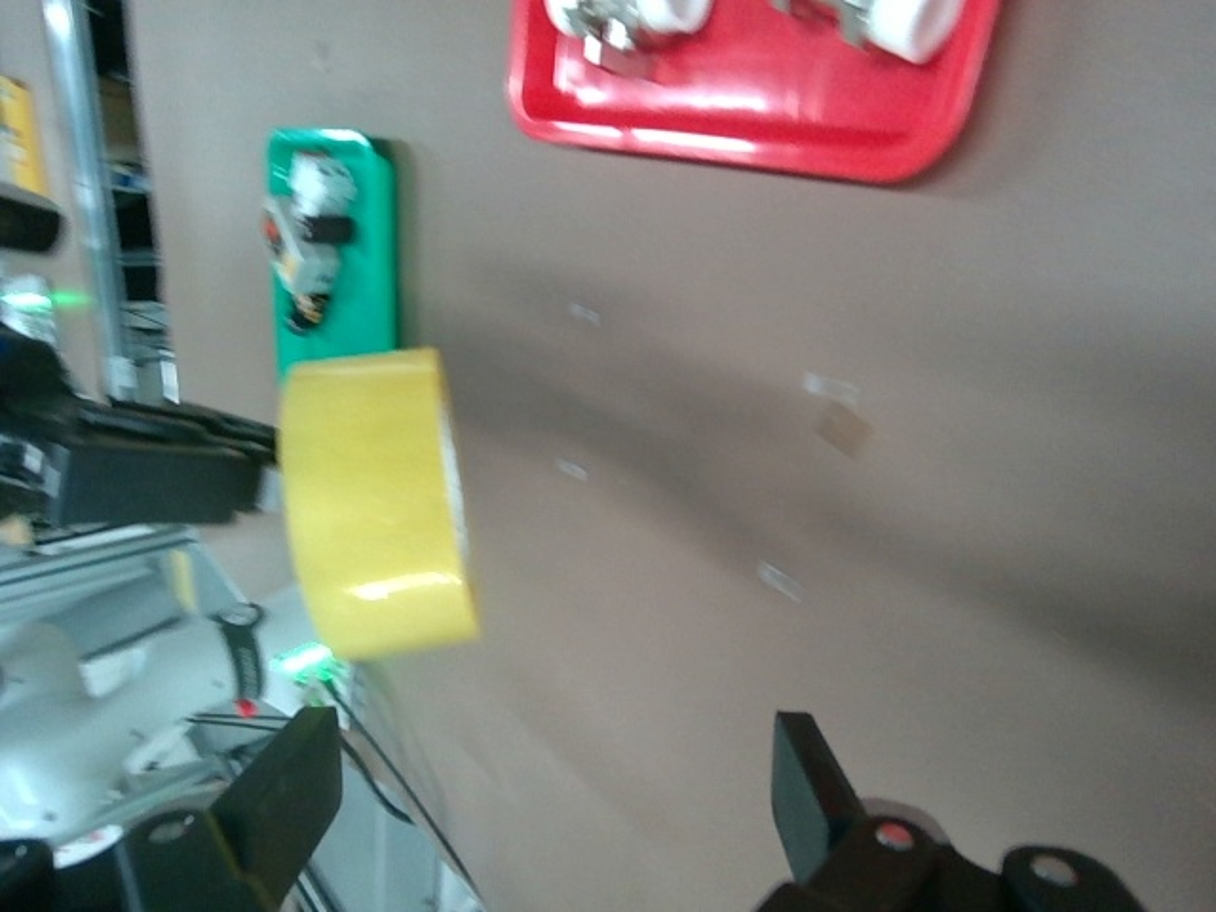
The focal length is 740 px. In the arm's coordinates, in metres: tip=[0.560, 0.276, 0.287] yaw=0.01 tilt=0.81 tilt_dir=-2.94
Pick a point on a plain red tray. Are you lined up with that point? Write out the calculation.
Plain red tray: pixel (762, 90)
Where the gripper would land if it went straight down: (1012, 471)
Gap right in the picture ≈ -0.154 m
Gap up in the picture ≈ 0.198 m
Picture right, in the arm's axes = (cos(yaw), sin(yaw)) = (cos(0.01), sin(0.01)) = (1.000, 0.010)
Picture up, in the arm's axes = (-sin(yaw), cos(yaw)) = (-0.010, 1.000)
Move = gap right × picture right + gap up × picture up = -0.154 × (1.000, 0.010) + 0.198 × (-0.010, 1.000) = (-0.156, 0.196) m
Target = tip + move = (0.560, 0.276) + (-0.156, 0.196) = (0.404, 0.472) m
Distance to move = √((-0.156)² + 0.196²) = 0.251 m
Lined up (within 0.02 m)? 0.251 ≥ 0.02, so no
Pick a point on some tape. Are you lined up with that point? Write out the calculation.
Tape: pixel (373, 512)
Where the gripper would land if it went straight down: (1012, 471)
Gap right in the picture ≈ -0.161 m
Gap up in the picture ≈ 0.005 m, after correcting for the viewing angle (in raw pixels, the point is below the landing spot)
Picture right, in the arm's axes = (cos(yaw), sin(yaw)) = (cos(0.01), sin(0.01)) = (1.000, 0.010)
Picture up, in the arm's axes = (-sin(yaw), cos(yaw)) = (-0.010, 1.000)
Move = gap right × picture right + gap up × picture up = -0.161 × (1.000, 0.010) + 0.005 × (-0.010, 1.000) = (-0.161, 0.003) m
Target = tip + move = (0.560, 0.276) + (-0.161, 0.003) = (0.399, 0.279) m
Distance to move = √((-0.161)² + 0.003²) = 0.161 m
Lined up (within 0.02 m)? 0.161 ≥ 0.02, so no
